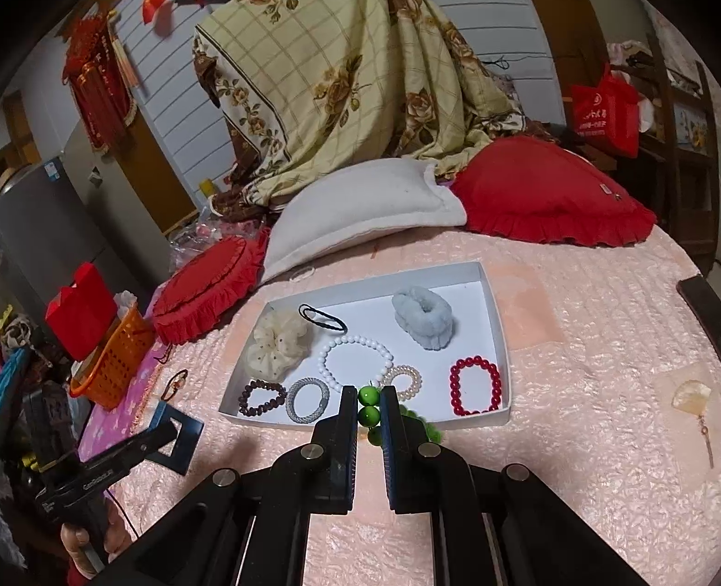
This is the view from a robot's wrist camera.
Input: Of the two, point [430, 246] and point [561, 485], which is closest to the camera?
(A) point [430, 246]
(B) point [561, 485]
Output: (B) point [561, 485]
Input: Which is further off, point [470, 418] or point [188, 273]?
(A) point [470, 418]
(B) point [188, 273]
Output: (B) point [188, 273]
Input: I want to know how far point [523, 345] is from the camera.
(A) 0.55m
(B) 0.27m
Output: (B) 0.27m
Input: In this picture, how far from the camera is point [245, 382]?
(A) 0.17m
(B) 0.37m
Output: (B) 0.37m
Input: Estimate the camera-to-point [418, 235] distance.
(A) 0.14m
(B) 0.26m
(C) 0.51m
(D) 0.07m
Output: (C) 0.51m
